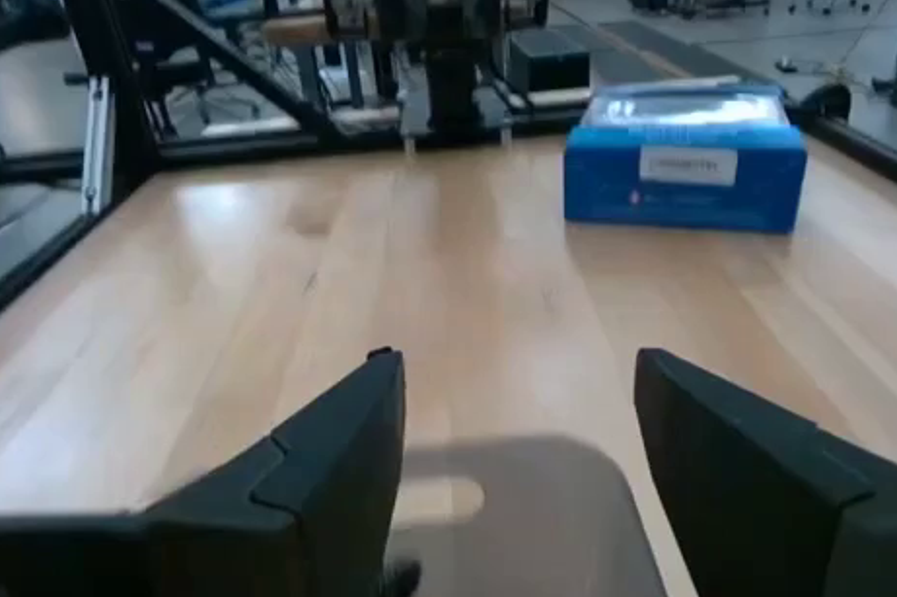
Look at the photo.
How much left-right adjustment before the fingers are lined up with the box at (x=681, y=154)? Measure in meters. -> Right 0.141 m.
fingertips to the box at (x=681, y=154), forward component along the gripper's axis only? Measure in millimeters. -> 359 mm.
